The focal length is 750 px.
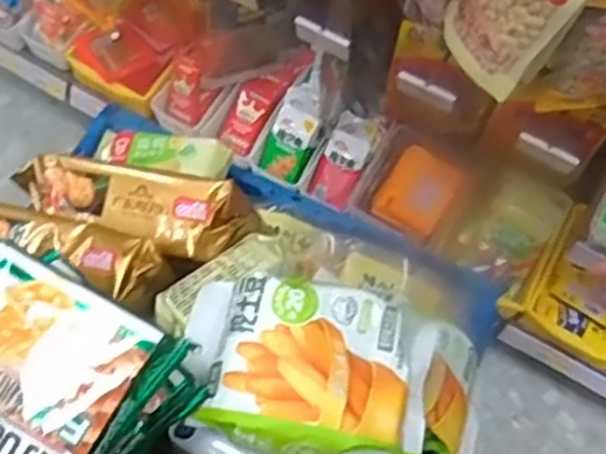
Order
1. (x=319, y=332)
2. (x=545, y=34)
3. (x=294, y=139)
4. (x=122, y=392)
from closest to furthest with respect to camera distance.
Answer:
(x=122, y=392) < (x=319, y=332) < (x=545, y=34) < (x=294, y=139)

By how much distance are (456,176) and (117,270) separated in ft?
2.789

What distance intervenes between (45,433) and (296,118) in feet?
3.013

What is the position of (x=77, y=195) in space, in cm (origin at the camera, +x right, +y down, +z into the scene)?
(-17.7, -2.5, 59.4)

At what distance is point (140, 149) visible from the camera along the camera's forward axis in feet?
2.239

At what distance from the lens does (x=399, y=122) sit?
4.308 feet

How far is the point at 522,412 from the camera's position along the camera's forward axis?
1.393 m

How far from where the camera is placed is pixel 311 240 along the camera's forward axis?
0.675 m

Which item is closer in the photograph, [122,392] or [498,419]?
[122,392]

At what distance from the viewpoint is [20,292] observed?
455 millimetres

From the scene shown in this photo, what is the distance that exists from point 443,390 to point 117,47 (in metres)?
0.988

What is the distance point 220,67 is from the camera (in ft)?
4.188

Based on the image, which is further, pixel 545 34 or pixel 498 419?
pixel 498 419

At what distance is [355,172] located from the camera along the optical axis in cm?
127.9

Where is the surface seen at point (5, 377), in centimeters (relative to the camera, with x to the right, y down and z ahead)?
(-17.3, 8.7, 43.9)

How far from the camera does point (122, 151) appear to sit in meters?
0.699

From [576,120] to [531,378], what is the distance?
1.724ft

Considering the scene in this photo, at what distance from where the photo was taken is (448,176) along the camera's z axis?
4.175ft

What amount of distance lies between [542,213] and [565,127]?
0.166m

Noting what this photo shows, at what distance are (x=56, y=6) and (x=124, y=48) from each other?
14.9cm

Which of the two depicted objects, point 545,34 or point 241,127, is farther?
point 241,127

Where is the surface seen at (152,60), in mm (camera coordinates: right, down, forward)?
(-269, -300, 1346)

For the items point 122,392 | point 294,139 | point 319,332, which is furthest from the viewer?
point 294,139
